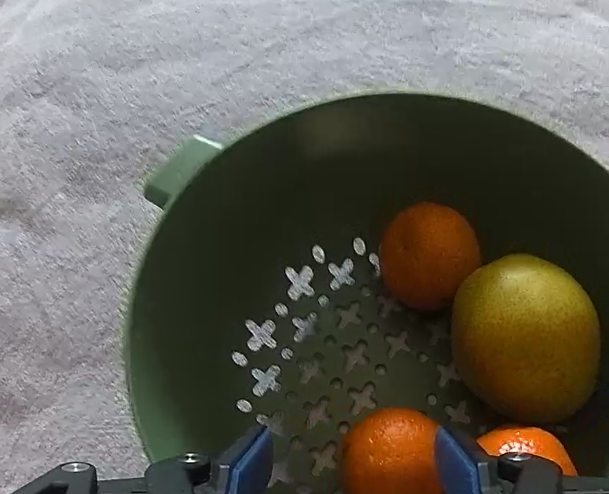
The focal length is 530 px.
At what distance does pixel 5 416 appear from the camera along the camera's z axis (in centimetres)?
24.1

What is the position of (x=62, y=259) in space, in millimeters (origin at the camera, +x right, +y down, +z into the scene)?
(-142, 4, 285)

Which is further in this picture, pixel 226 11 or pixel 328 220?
pixel 226 11

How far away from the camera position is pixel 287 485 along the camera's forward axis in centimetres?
20.0

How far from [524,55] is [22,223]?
0.349 metres

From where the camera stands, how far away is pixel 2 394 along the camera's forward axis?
0.248m

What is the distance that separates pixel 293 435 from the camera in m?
0.215

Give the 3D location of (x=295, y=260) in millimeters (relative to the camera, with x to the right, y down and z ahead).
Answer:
(-4, 6, 248)

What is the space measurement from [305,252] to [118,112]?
18.7 cm

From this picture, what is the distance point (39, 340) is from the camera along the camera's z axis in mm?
260

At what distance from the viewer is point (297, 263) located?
0.250 metres

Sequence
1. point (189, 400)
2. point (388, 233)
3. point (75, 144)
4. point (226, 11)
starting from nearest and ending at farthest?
point (189, 400) < point (388, 233) < point (75, 144) < point (226, 11)

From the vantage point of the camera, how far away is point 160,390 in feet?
0.544

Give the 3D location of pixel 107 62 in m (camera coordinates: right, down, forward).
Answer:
(-0.158, -0.149, 0.381)

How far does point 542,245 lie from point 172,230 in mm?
153

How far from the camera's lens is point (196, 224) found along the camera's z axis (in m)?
0.196

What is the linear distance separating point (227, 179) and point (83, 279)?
0.126 m

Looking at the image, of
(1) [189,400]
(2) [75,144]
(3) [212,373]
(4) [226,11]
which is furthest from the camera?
(4) [226,11]

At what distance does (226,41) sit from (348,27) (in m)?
0.089

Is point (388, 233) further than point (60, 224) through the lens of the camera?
No

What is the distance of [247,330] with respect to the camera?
23.4cm

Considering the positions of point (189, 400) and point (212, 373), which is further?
point (212, 373)

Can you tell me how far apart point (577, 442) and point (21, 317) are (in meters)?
0.289
